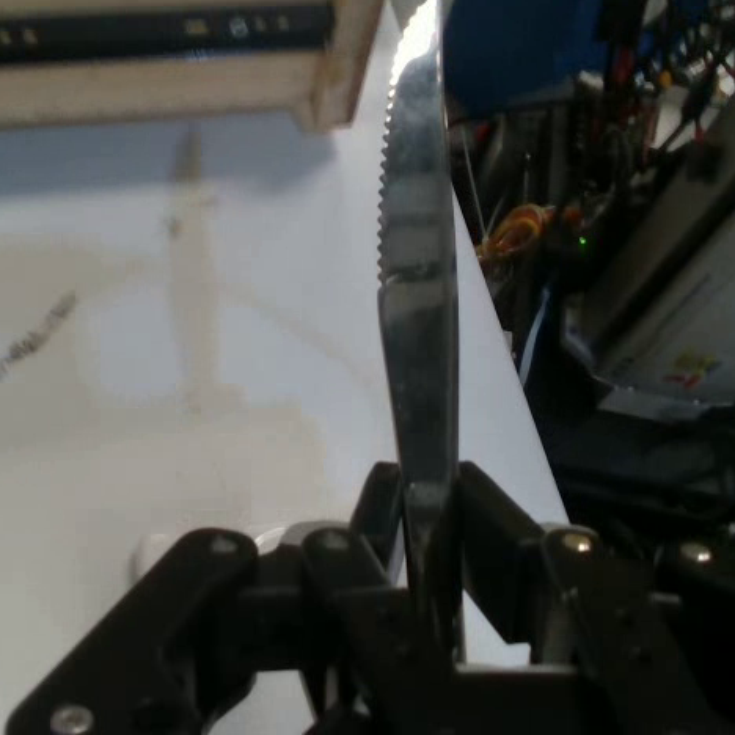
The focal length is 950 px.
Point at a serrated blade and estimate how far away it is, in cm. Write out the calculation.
Location: (416, 200)
Opposite edges: (380, 292), (456, 292)
Apparent span = 456 − 380 = 76 px
Real span ≈ 1.4 cm
Depth = focal length × real span ÷ apparent span = 950 × 1.4 ÷ 76 = 17.5 cm
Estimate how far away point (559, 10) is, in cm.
100.9
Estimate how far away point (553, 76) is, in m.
1.084
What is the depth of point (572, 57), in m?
1.070
